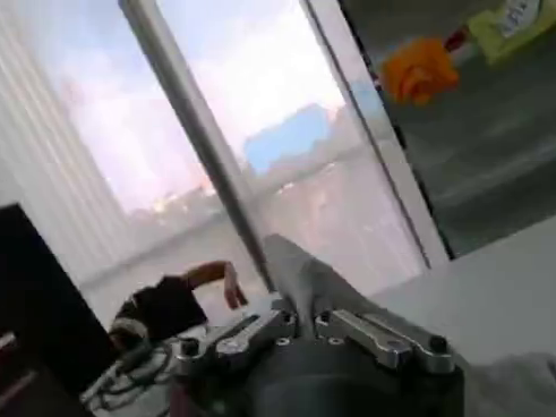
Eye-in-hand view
- How far does the spot at pixel 105,316 lie from the point of view of this shot?
- The photo places the spot at pixel 105,316 at a depth of 2.03 m.
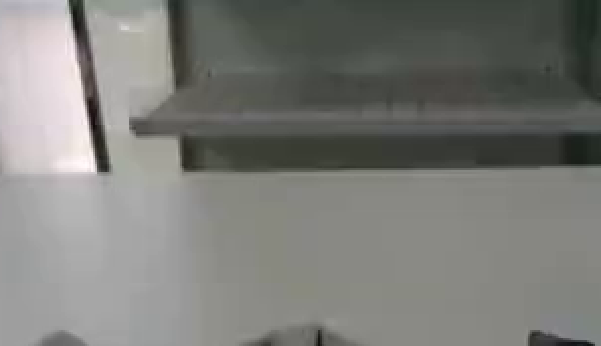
- How far does the spot at pixel 190,297 lie from the point of view of this shot?
- The photo places the spot at pixel 190,297 at a depth of 0.43 m.
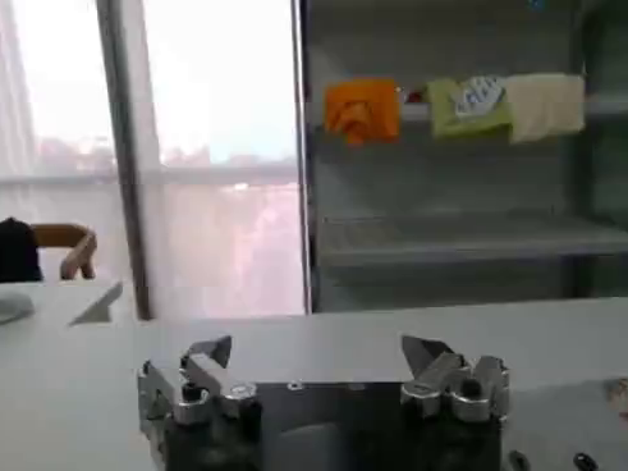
- How far does the spot at pixel 248,141 lie from the point of view of this shot?
- The photo places the spot at pixel 248,141 at a depth of 1.62 m.
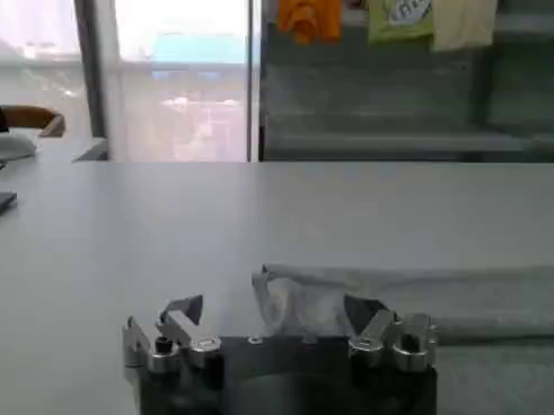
- How far does the spot at pixel 447,125 lie from the point of view of this shot?
- The photo places the spot at pixel 447,125 at a depth of 1.46 m.
